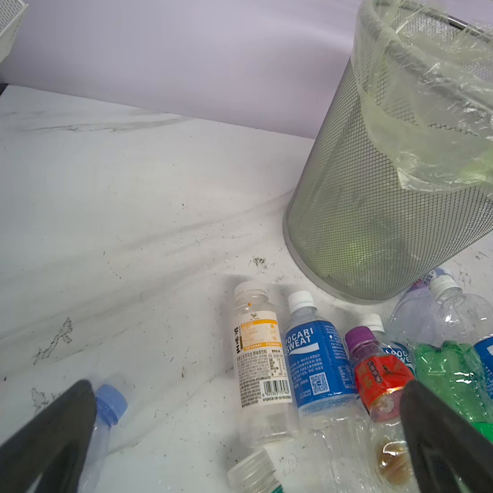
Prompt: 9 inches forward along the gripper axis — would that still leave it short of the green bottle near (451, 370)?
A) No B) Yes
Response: A)

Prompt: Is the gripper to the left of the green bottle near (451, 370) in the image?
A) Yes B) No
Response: A)

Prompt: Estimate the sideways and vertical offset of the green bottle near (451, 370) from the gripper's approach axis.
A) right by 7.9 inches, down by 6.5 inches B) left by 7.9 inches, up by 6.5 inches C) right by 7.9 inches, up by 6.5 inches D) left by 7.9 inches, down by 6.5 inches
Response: A)

